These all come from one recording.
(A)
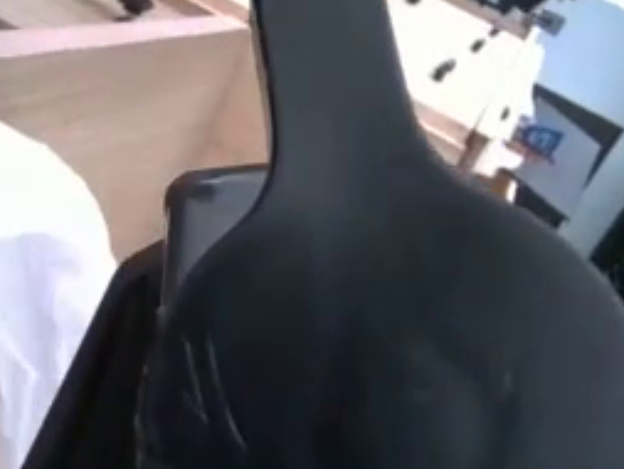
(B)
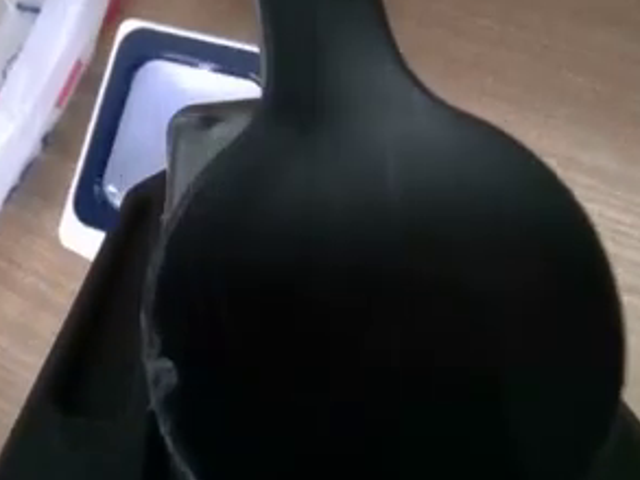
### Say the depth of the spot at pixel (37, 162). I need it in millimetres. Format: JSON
{"result_mm": 365}

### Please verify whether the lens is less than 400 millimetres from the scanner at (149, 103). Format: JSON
{"result": true}

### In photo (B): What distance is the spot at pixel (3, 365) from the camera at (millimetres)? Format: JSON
{"result_mm": 343}

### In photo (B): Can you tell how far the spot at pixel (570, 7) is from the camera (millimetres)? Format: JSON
{"result_mm": 343}

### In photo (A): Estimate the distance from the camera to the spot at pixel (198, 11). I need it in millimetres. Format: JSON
{"result_mm": 812}

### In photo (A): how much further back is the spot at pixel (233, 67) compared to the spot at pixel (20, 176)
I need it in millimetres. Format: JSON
{"result_mm": 430}

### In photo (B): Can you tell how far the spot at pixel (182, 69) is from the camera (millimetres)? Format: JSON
{"result_mm": 321}

